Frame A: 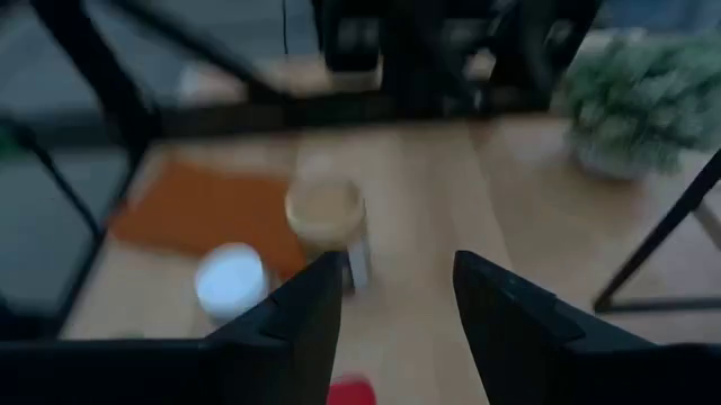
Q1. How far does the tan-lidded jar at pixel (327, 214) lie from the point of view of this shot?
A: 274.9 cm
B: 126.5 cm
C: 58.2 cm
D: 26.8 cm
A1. D

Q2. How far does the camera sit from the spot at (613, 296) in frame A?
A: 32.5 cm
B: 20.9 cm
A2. A

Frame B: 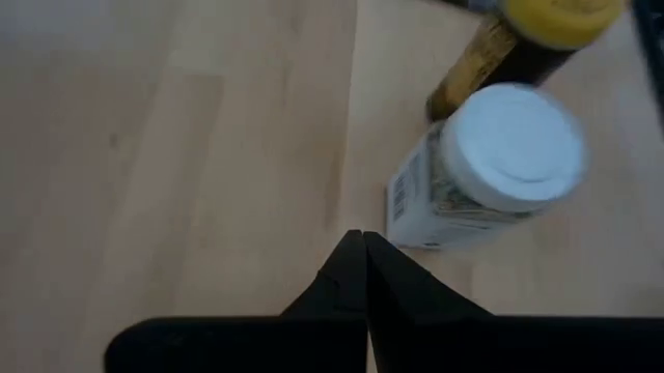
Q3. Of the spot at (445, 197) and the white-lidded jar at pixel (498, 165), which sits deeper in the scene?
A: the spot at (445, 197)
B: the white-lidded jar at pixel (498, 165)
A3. A

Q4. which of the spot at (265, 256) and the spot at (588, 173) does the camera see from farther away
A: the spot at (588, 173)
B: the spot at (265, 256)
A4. A

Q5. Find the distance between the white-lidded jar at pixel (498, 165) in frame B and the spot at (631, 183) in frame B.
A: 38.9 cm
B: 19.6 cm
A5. B

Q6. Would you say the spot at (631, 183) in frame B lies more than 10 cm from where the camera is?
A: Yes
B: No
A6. A

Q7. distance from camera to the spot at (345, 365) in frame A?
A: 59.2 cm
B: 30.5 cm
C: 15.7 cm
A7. B

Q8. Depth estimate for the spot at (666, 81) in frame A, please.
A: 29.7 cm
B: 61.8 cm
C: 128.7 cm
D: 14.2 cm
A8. A

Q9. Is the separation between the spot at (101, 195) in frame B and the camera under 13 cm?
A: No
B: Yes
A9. A

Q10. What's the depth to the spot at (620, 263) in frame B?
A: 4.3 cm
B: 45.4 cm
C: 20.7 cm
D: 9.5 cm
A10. C

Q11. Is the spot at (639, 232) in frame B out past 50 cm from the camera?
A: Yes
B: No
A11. B

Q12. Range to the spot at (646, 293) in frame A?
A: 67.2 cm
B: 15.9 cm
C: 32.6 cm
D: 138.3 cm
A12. C

